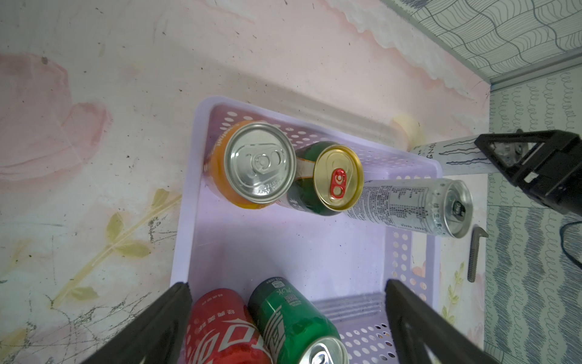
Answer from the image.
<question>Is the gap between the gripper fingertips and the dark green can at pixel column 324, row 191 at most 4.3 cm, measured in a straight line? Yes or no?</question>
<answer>No</answer>
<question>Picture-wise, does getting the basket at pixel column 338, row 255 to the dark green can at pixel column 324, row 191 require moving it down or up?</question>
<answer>Up</answer>
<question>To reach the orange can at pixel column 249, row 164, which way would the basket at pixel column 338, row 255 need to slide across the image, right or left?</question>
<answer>Left</answer>
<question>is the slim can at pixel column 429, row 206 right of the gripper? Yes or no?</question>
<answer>Yes</answer>
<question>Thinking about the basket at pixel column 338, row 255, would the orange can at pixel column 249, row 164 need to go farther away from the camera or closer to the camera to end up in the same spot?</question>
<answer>Farther</answer>
